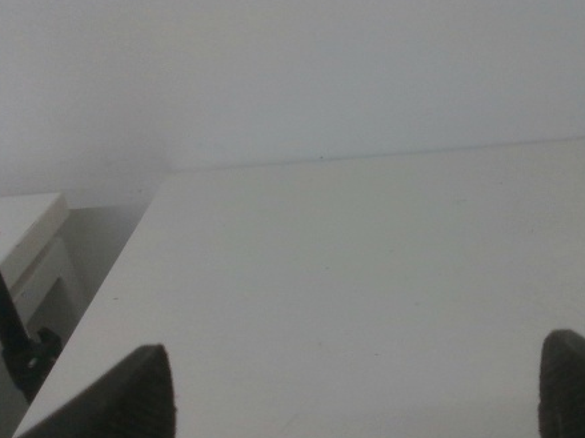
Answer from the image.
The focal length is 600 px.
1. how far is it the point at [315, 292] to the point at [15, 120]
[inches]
15.8
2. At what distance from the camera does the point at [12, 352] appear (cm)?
47.0
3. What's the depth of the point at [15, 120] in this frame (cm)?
64.4
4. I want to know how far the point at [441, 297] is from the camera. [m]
0.396
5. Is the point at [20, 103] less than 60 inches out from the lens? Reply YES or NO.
YES
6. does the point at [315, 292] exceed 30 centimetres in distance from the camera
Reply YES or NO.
YES
